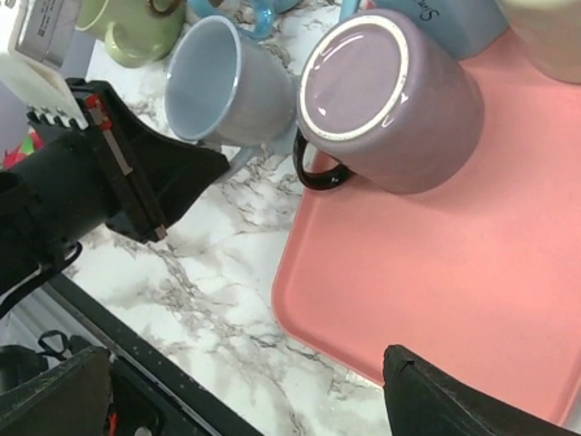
Between the pale blue mug @ column 453, row 9 and the pink tray @ column 497, row 271, the one farther from the gripper's fingertips is the pale blue mug.
The way the pale blue mug @ column 453, row 9 must go, vertically in the frame, to land at the purple mug @ column 387, row 105 is down.
Carrying the pink tray @ column 497, row 271 to the purple mug @ column 387, row 105 means a horizontal move to the left in the frame.
